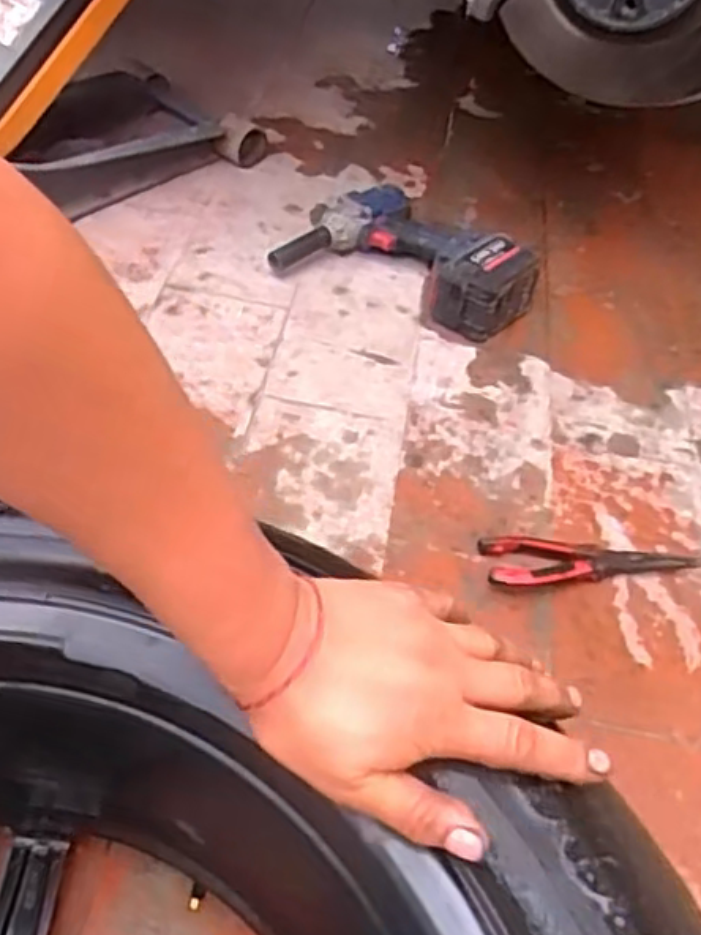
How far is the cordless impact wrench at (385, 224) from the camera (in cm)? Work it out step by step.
Opposite edges: (311, 222), (532, 299)
Actual size across the line of sight ~ 28.7 cm
Apparent size = sqrt((532 - 311)**2 + (299 - 222)**2) = 234 px
Focal length ~ 890 px
Depth = focal length * actual size / apparent size = 890 * 28.7 / 234 = 109.2 cm
